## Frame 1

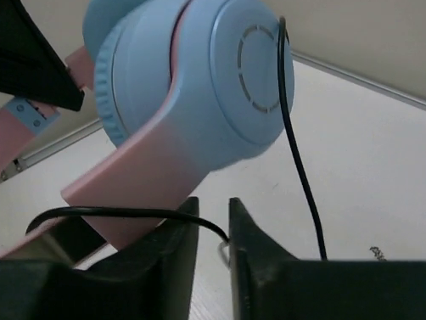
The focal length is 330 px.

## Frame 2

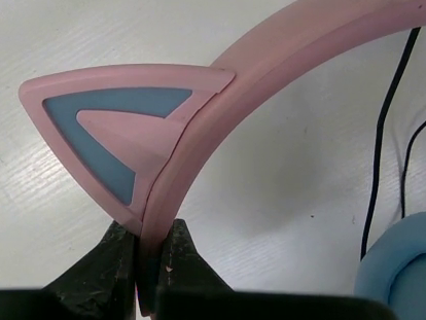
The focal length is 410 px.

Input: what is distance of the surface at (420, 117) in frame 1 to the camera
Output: 576 millimetres
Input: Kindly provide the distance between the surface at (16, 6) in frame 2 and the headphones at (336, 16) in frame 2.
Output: 269 millimetres
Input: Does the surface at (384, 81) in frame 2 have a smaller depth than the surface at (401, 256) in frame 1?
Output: yep
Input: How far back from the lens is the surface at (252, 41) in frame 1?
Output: 129 millimetres
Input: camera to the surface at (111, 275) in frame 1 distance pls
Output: 68 millimetres
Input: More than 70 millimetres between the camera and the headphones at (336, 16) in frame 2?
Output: yep
